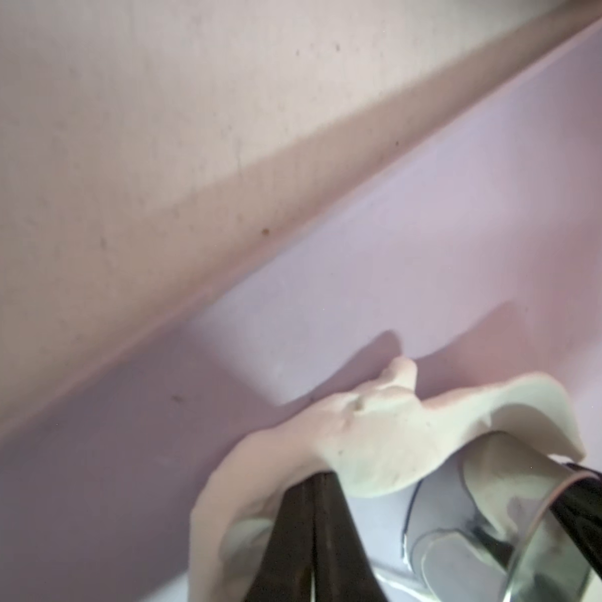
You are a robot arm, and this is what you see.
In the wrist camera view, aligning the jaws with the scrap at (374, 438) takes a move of 1.9 cm to the right and 0.8 cm up.
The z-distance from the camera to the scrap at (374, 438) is 10.0 cm.
